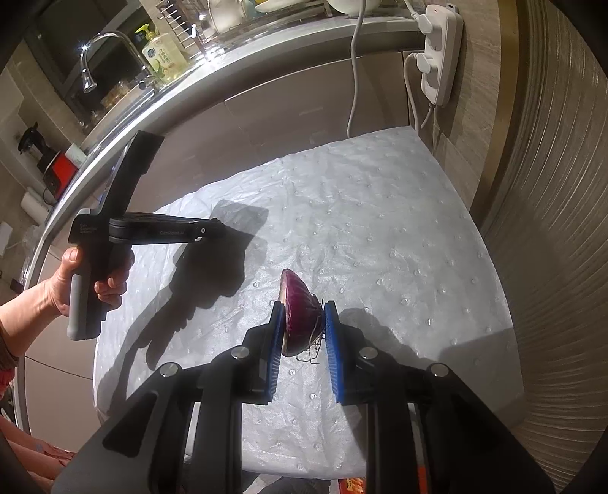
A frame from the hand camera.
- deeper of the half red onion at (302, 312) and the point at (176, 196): the point at (176, 196)
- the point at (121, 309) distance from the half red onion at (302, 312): 357 millimetres
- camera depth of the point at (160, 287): 280 millimetres
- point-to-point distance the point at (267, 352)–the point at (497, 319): 186 millimetres
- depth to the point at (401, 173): 244 millimetres
